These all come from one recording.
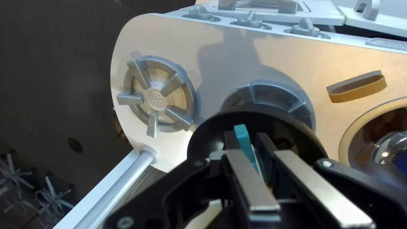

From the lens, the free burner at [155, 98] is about 0.4 m away.
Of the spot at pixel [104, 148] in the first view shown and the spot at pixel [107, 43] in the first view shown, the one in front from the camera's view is the spot at pixel [107, 43] in the first view shown.
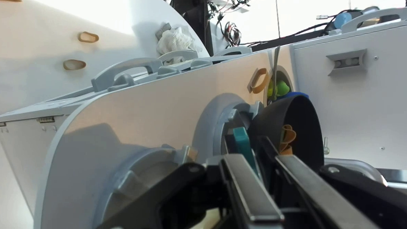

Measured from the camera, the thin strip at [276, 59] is 0.5 m away.
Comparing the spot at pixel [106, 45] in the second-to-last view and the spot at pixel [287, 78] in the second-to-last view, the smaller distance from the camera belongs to the spot at pixel [287, 78] in the second-to-last view.
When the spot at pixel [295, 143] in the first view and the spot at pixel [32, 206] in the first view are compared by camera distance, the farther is the spot at pixel [32, 206] in the first view.
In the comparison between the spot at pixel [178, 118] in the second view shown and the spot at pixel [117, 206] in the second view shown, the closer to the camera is the spot at pixel [117, 206] in the second view shown.
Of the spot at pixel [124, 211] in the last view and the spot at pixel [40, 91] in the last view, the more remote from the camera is the spot at pixel [40, 91] in the last view.
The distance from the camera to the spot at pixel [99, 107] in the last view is 0.2 m.
